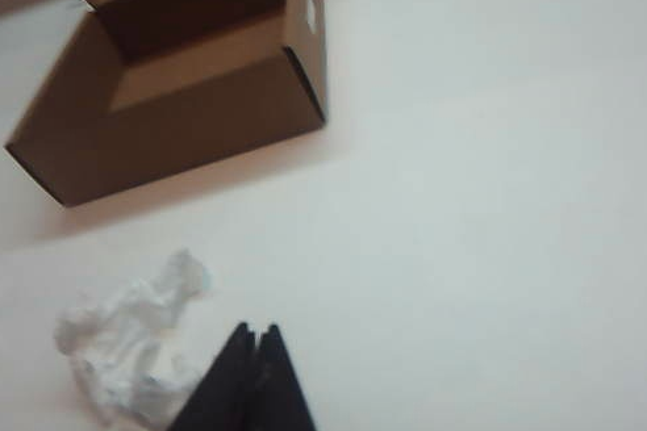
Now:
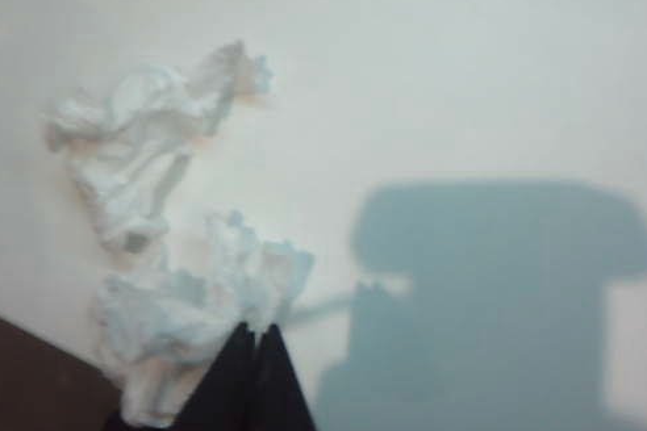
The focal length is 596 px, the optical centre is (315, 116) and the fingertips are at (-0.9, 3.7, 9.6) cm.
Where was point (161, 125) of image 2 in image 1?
[137, 317]
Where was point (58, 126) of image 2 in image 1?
[67, 322]
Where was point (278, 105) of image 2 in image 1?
[218, 292]
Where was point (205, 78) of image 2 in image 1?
[165, 276]
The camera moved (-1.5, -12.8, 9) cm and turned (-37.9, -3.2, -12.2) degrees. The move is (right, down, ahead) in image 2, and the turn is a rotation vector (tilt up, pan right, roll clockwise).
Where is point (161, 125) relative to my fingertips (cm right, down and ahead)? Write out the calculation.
Same point in image 1: (137, 317)
Lens distortion: small
With the camera's turn undone = (137, 317) rotated by (37.9, 3.2, 12.2) degrees = (175, -130)
Disparity in y = -130 - 125 = -255 px
Pixels from centre = -130 - 116 = -246 px
Depth = (focal length * move down - pixels from centre * move ahead) / disparity = (596 * (-12.8) - (-246) * 9) / (-255) = (-7628.8 - (-2214)) / (-255) = -5414.8 / (-255) = 21.2 cm
Right of the camera = (x - centre x) * depth / focal length = (161 - 315) * 21.2 / 596 = -5.5 cm
Down from the camera = (y - centre y) * depth / focal length = (125 - 116) * 21.2 / 596 = 0.3 cm
Offset = (right, down, depth) - fingertips = (-5.5, 0.3, 21.2) - (-0.9, 3.7, 9.6) = (-4.6, -3.4, 11.6) cm
If I closed now, would that point be between the fingertips? no
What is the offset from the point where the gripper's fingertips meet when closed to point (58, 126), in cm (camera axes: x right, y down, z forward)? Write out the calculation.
Same point in image 1: (67, 322)
Lens distortion: small
With the camera's turn undone = (67, 322) rotated by (37.9, 3.2, 12.2) degrees = (106, -140)
Disparity in y = -140 - 126 = -266 px
Pixels from centre = -140 - 116 = -256 px
Depth = (focal length * move down - pixels from centre * move ahead) / disparity = (596 * (-12.8) - (-256) * 9) / (-266) = (-7628.8 - (-2304)) / (-266) = -5324.8 / (-266) = 20.0 cm
Right of the camera = (x - centre x) * depth / focal length = (58 - 315) * 20.0 / 596 = -8.6 cm
Down from the camera = (y - centre y) * depth / focal length = (126 - 116) * 20.0 / 596 = 0.3 cm
Offset = (right, down, depth) - fingertips = (-8.6, 0.3, 20.0) - (-0.9, 3.7, 9.6) = (-7.7, -3.4, 10.4) cm
If I closed now, would that point be between the fingertips? no
